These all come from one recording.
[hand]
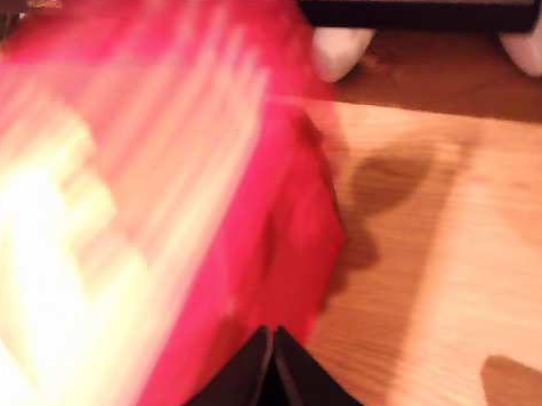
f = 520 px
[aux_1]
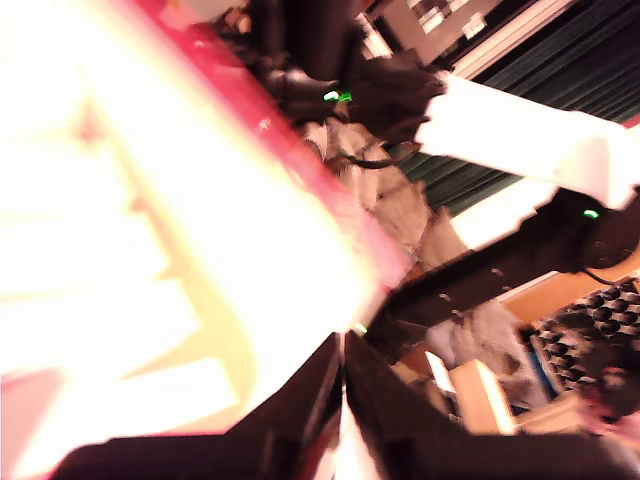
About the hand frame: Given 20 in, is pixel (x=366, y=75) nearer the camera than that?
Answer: yes
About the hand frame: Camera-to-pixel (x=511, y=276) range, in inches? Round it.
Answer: around 11 in
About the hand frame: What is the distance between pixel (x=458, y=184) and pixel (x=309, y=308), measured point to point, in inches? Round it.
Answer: around 5 in
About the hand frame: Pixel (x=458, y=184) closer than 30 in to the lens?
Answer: yes
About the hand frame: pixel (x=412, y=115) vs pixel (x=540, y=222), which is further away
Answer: pixel (x=412, y=115)
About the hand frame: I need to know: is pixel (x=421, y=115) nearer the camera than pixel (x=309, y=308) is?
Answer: no
